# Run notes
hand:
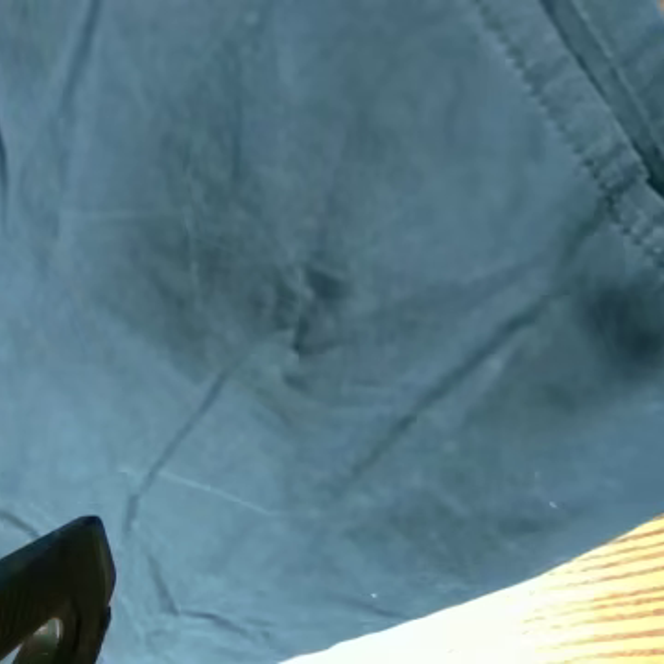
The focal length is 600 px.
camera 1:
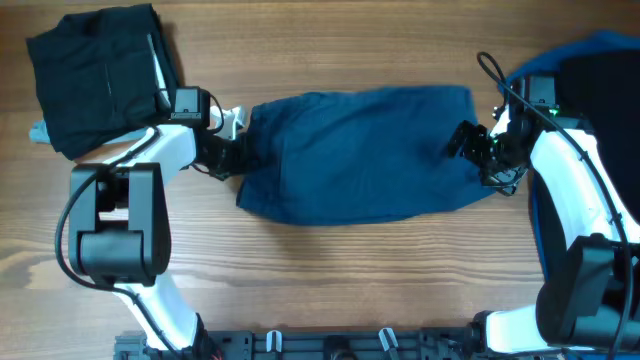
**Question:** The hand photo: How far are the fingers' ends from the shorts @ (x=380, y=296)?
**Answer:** 8.3 centimeters

